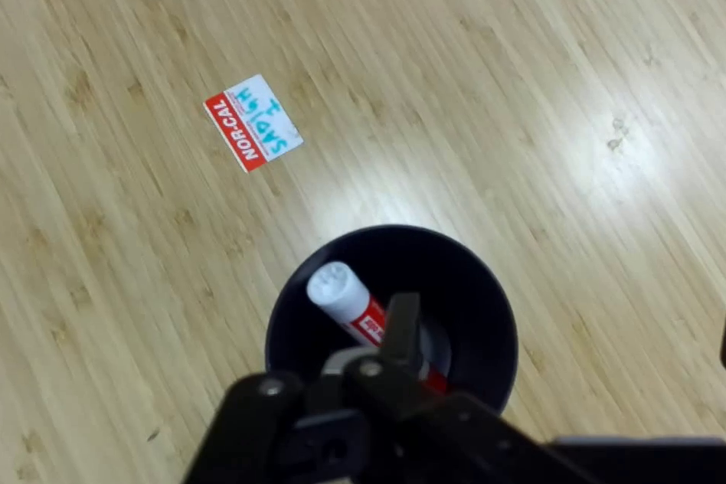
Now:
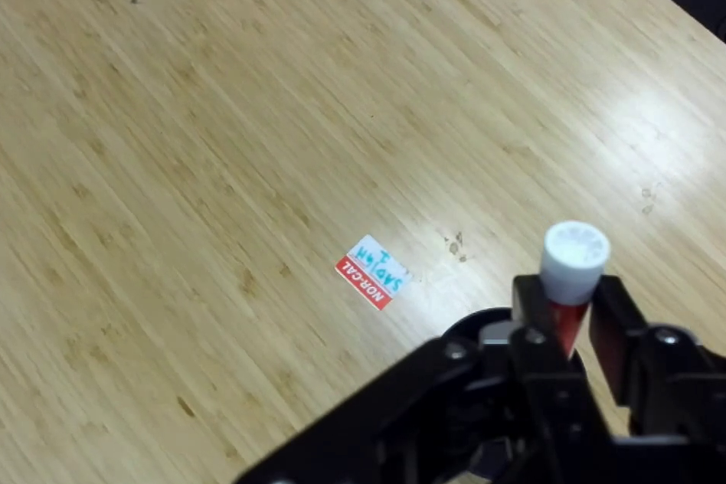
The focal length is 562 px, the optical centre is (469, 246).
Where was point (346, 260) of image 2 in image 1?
[221, 98]
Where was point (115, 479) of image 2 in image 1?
out of view
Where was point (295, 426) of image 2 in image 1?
[89, 287]
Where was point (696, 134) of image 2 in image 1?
[694, 73]
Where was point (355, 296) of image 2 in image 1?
[220, 146]
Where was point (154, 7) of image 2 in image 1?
out of view
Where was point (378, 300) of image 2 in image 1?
[249, 159]
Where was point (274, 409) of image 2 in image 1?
[66, 258]
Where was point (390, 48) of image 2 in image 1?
out of view
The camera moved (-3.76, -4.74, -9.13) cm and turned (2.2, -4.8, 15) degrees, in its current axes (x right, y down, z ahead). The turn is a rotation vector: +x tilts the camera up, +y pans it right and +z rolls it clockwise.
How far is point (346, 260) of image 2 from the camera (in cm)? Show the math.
Same point in image 1: (221, 98)
Lens distortion: small
With the camera's turn undone = (221, 98) rotated by (-2.2, 4.8, -15) degrees = (251, 185)
Parallax in x = 251 - 346 = -95 px
Pixels from centre = 251 - 469 = -218 px
Depth = (focal length * move right - pixels from centre * move ahead) / parallax = (562 * (-3.76) - (-218) * (-9.13)) / (-95) = (-2113.12 - 1990.34) / (-95) = -4103.46 / (-95) = 43.2 cm
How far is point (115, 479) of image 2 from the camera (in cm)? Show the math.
Same point in image 1: out of view, so can't triangulate
Depth: about 39.9 cm
